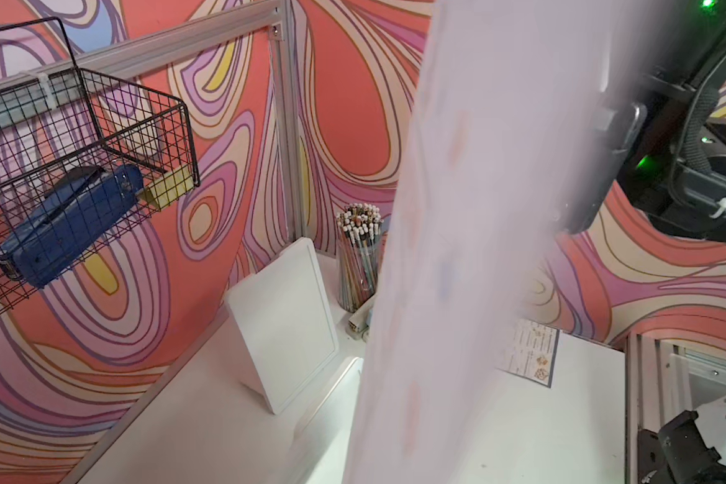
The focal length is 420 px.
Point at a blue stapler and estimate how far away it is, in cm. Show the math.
Position in the image: (92, 198)
Edges: (5, 275), (128, 165)
Apparent span = sqrt((128 - 5)**2 + (275 - 165)**2) = 165 px
True span ~ 14.4 cm
Distance from the camera = focal length * true span / apparent span = 420 * 14.4 / 165 = 36.7 cm
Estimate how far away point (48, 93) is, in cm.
42.8
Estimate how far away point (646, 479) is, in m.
0.579
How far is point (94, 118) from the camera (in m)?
0.482
